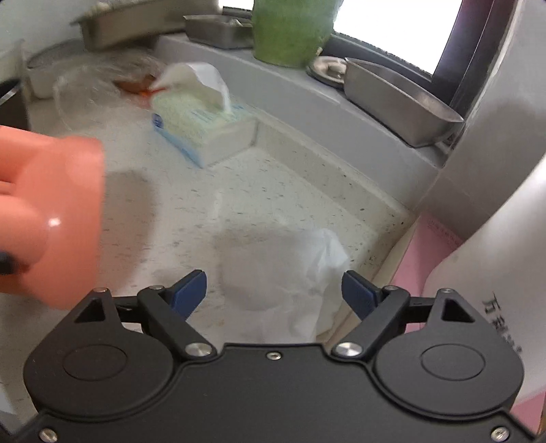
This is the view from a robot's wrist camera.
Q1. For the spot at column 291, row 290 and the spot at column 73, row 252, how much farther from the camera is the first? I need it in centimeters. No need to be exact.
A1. 8cm

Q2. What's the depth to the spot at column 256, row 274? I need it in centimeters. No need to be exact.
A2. 22cm

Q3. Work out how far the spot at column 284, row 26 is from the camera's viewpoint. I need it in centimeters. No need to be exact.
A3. 25cm

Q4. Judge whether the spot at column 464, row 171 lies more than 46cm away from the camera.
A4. Nope

